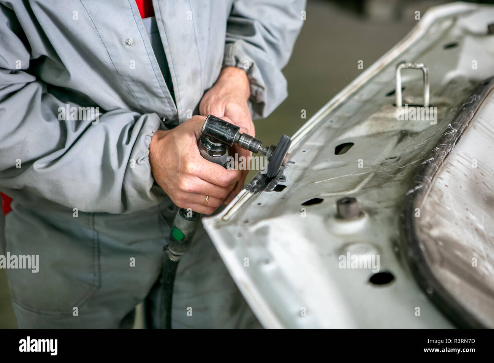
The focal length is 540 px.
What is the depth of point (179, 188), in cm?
81.2
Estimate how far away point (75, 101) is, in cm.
86.7
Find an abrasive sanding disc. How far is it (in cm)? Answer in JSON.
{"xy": [278, 156], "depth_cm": 76.3}
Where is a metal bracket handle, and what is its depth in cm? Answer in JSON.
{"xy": [399, 81], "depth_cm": 88.8}
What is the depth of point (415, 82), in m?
0.983
